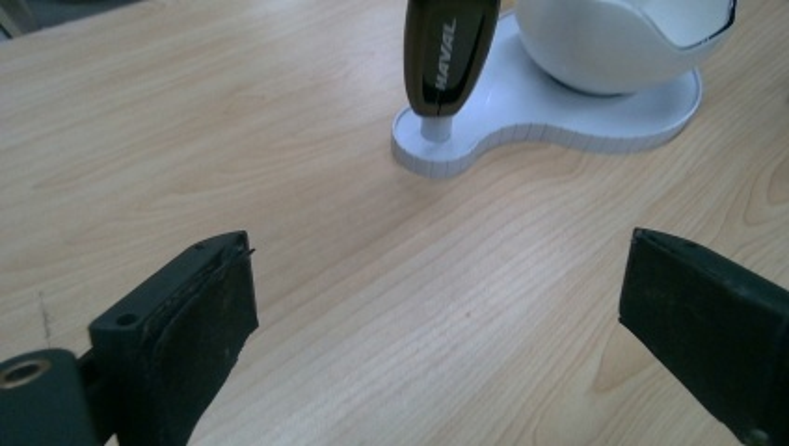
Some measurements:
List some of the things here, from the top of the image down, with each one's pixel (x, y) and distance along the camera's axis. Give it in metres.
1. white bowl: [596, 47]; 0.235 m
2. white plastic tray: [512, 99]; 0.284 m

